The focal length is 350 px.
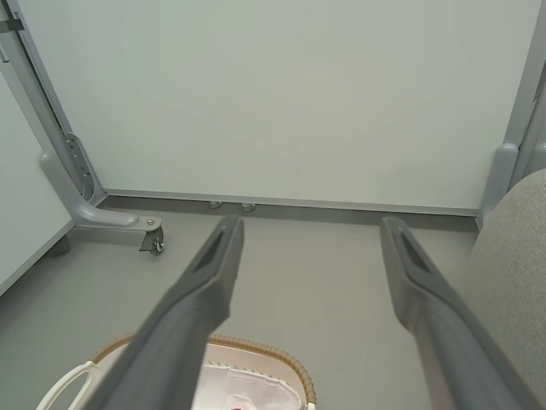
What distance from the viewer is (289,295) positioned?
0.69m

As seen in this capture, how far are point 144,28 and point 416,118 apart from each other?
0.55 m

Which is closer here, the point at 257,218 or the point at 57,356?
the point at 57,356

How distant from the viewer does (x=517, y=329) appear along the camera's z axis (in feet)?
1.07

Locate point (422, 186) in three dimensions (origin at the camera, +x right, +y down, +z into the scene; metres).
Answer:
(0.319, -0.038, 0.712)

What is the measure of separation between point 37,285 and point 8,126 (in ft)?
1.16

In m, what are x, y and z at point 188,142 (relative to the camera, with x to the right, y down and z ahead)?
(-0.190, -0.141, 0.794)

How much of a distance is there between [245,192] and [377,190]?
311mm

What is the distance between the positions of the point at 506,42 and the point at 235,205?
27.67 inches

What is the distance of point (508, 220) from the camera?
38.9 centimetres

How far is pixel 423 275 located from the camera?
81mm

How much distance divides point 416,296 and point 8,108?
822 millimetres

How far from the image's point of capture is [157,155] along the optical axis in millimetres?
838

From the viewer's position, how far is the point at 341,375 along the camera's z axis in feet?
1.80

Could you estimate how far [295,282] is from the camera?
2.330ft

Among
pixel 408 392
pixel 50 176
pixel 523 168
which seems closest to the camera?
pixel 408 392

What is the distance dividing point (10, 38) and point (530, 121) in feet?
3.24

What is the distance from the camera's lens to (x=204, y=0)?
60.6 cm

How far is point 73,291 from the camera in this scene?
77.0 cm

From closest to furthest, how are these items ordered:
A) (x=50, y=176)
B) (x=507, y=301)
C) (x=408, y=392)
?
(x=507, y=301) < (x=408, y=392) < (x=50, y=176)

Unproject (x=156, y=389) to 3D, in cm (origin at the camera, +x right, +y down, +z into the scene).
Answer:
(-2.1, 3.3, 6.3)

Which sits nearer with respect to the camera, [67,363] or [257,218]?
[67,363]

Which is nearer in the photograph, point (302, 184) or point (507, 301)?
point (507, 301)
